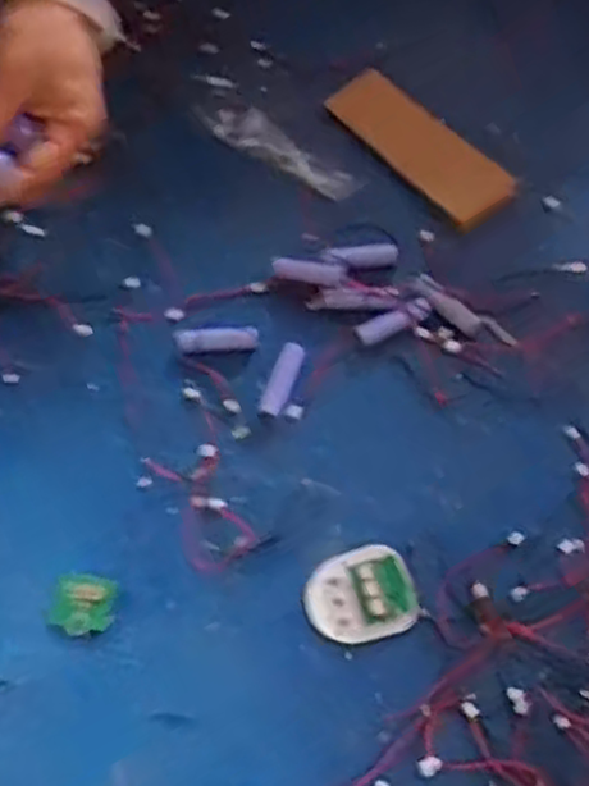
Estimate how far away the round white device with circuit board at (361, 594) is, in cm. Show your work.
Opposite edges: (306, 615), (412, 579)
Physical span ≈ 6.5 cm
Span in the image = sqrt((412 - 306)^2 + (615 - 579)^2) = 112 px
Focal length ≈ 930 px
Depth = focal length * physical span / span in the image = 930 * 6.5 / 112 = 54.0 cm
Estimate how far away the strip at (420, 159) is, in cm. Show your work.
Opposite edges: (349, 82), (496, 210)
Physical span ≈ 13.7 cm
Span in the image = sqrt((496 - 349)^2 + (210 - 82)^2) = 195 px
Depth = focal length * physical span / span in the image = 930 * 13.7 / 195 = 65.3 cm
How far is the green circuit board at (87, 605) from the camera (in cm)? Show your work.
Opposite edges: (49, 609), (114, 609)
Physical span ≈ 3.8 cm
Span in the image = 114 - 49 = 65 px
Depth = focal length * physical span / span in the image = 930 * 3.8 / 65 = 54.4 cm
